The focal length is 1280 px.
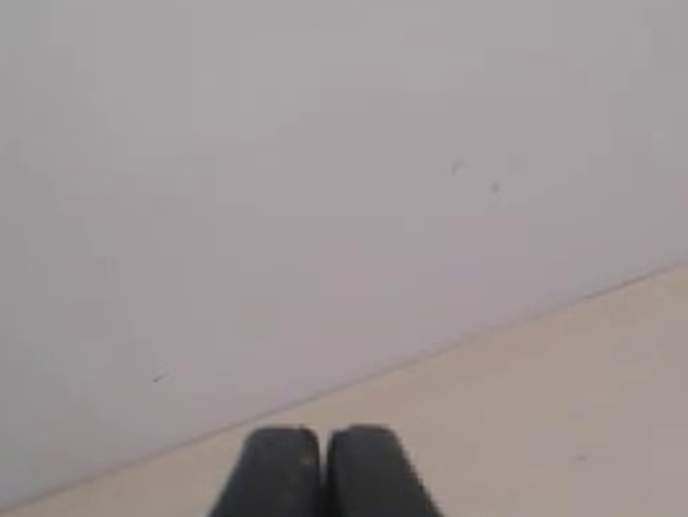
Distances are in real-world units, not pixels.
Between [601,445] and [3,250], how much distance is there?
0.32 metres

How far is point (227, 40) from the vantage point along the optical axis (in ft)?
2.06

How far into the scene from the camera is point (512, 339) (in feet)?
2.27

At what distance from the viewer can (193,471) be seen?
0.69 m

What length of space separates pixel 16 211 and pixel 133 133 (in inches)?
2.95

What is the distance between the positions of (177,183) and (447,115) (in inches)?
5.67

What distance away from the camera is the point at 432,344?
711 mm

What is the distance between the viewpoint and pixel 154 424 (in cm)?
72.0

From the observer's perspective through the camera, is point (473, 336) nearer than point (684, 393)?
No

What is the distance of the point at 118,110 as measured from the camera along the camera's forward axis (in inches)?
25.20

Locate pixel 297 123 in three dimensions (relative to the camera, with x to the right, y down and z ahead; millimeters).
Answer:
(-24, -69, 651)

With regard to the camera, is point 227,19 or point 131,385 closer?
point 227,19

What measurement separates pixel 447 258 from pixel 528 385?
87 mm

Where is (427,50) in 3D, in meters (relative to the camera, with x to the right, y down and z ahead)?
(0.042, -0.105, 0.640)

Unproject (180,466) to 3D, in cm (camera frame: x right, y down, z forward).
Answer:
(-8.9, 11.2, 70.1)

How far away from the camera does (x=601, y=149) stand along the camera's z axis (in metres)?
0.67

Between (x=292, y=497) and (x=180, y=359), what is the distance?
0.61 meters

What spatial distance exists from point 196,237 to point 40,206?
0.08m

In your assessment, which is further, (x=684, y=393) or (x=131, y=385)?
(x=131, y=385)

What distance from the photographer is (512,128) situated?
0.66 metres

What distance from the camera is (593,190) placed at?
2.231 feet
